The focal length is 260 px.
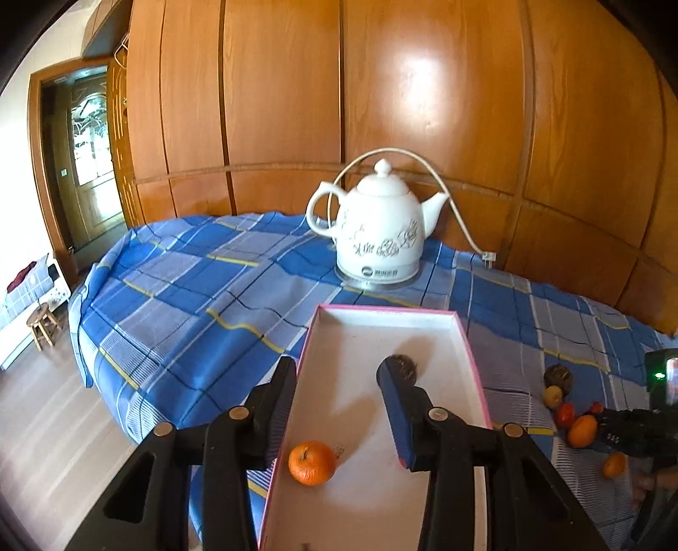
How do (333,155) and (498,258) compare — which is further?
(333,155)

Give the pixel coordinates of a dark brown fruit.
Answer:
(404, 366)

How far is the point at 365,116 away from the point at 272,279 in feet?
1.280

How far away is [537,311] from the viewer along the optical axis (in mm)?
369

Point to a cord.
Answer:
(456, 208)

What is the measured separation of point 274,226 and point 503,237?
1.820 ft

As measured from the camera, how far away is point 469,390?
245 mm

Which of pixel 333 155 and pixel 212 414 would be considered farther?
pixel 333 155

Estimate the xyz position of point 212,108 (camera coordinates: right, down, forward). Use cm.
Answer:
(-37.5, -56.3, 56.5)

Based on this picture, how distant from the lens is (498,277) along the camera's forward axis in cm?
45.4

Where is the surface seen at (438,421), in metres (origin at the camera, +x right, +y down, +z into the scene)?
(0.031, 0.039, 0.070)

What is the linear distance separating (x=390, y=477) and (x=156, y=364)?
1.034ft

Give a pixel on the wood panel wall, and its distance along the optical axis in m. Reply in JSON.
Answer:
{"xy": [296, 85], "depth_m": 0.459}

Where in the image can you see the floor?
(51, 424)

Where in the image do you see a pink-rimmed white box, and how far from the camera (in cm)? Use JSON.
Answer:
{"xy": [360, 313], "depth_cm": 34.1}

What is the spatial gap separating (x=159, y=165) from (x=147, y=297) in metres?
0.747

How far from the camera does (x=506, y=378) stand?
260mm

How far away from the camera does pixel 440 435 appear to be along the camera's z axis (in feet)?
0.210

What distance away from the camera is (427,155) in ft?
1.476

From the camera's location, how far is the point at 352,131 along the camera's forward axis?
48.5cm

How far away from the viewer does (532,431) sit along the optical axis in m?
0.197

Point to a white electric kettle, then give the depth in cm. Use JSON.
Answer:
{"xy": [376, 224], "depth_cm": 36.6}

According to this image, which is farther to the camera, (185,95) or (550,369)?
(185,95)
